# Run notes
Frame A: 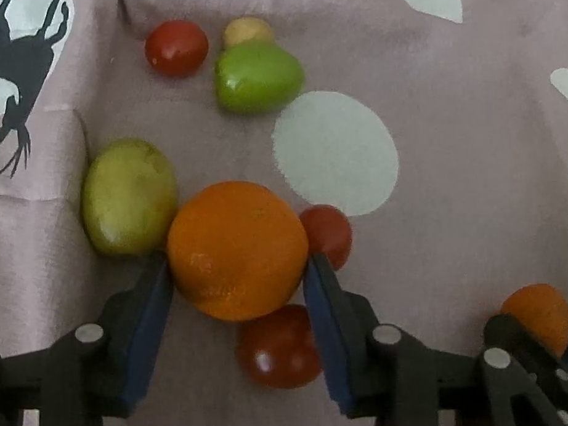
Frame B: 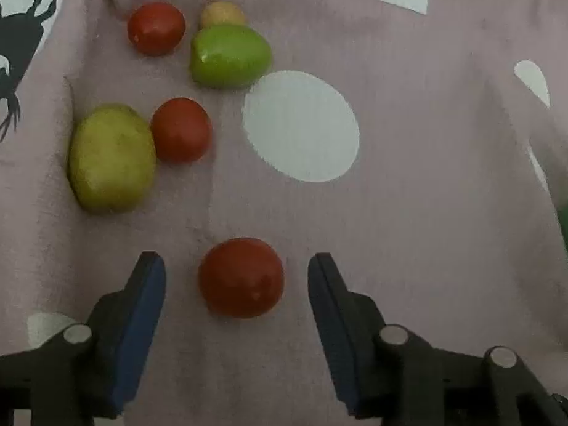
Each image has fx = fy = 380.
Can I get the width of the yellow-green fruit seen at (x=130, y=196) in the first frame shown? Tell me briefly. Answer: Approximately 33 mm.
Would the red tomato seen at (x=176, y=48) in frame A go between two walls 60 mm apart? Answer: Yes
